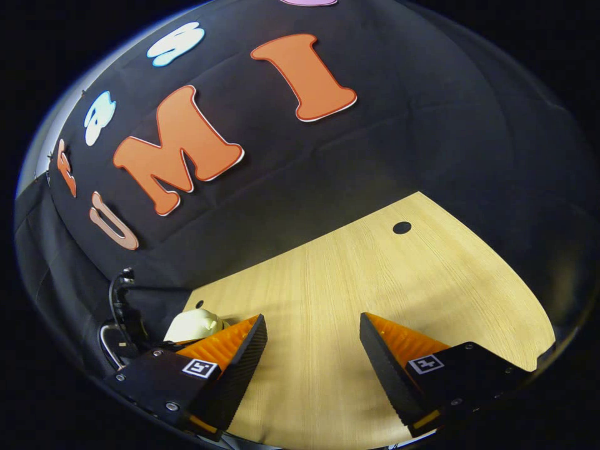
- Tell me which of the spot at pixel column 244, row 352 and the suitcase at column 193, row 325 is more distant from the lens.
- My answer is the suitcase at column 193, row 325.
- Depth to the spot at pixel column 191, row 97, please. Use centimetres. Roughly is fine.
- 34 cm.
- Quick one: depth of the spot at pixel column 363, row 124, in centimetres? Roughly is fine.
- Estimated at 45 cm.
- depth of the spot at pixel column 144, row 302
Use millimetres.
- The spot at pixel column 144, row 302 sits about 737 mm away.
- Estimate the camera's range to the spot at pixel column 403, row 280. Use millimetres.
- Maybe 390 mm.
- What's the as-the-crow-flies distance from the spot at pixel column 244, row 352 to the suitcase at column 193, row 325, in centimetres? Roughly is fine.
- It's about 33 cm.
